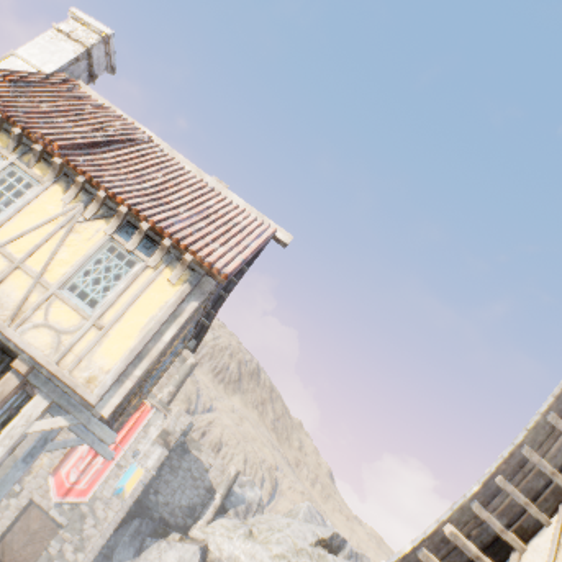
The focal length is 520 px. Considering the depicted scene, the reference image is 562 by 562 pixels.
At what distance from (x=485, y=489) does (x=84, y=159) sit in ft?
28.7

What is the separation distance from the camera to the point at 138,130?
42.8ft

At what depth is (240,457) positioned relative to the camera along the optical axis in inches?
3172

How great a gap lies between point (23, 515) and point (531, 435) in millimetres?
41003

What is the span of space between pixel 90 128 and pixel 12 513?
3527 centimetres

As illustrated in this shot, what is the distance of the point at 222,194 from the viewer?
13075mm

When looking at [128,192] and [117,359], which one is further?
[128,192]

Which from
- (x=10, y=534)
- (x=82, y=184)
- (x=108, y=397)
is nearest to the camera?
(x=108, y=397)

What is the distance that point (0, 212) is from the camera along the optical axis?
9349mm

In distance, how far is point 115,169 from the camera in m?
10.9

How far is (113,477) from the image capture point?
4103 cm

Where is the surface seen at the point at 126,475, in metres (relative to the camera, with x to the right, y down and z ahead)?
(-2.50, 3.06, 8.97)

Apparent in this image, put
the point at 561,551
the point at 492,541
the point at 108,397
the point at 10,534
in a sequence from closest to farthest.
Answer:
the point at 561,551
the point at 492,541
the point at 108,397
the point at 10,534

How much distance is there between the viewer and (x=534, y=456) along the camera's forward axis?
5.57m

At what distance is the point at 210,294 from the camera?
33.9 ft

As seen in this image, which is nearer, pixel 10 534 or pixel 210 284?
pixel 210 284

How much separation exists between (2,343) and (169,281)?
297cm

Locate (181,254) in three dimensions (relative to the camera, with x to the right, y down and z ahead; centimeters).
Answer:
(-192, -56, 997)

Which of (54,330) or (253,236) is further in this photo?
(253,236)

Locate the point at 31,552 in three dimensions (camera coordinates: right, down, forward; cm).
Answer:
(-1685, 1789, 3802)

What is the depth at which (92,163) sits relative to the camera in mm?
10291

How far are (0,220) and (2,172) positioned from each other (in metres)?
1.05

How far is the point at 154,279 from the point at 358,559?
171 feet
